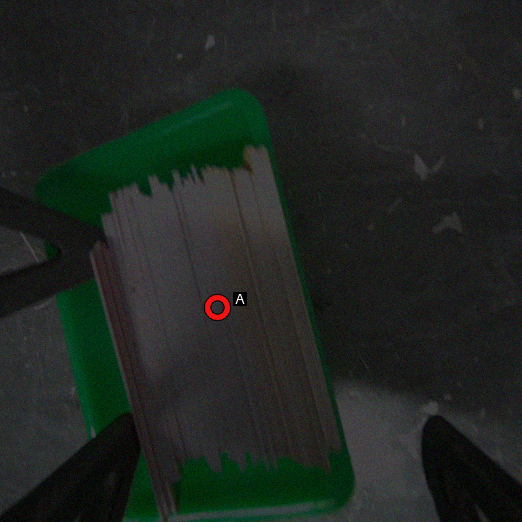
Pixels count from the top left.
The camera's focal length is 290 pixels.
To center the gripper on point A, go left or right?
left
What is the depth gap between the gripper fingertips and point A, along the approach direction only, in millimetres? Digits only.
14
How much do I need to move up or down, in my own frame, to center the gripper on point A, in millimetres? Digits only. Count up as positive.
35
